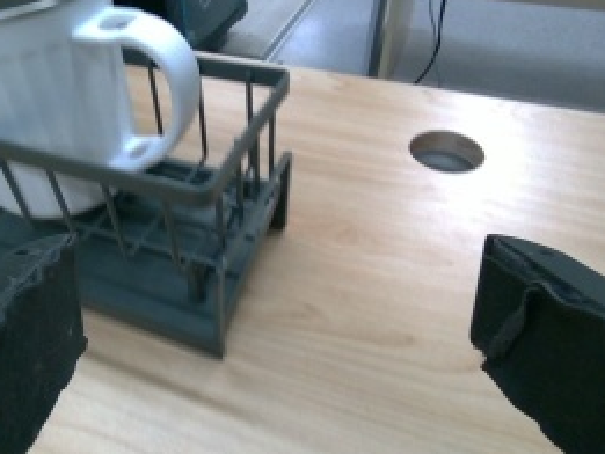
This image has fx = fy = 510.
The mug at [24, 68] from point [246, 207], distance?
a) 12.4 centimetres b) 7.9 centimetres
a) 12.4 centimetres
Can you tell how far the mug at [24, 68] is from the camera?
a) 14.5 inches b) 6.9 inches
b) 6.9 inches
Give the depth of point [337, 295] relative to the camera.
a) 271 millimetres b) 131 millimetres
a) 271 millimetres
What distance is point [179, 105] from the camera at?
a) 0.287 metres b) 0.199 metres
b) 0.199 metres
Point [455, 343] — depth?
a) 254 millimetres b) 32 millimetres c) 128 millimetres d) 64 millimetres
a) 254 millimetres
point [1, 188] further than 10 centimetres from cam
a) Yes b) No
a) Yes
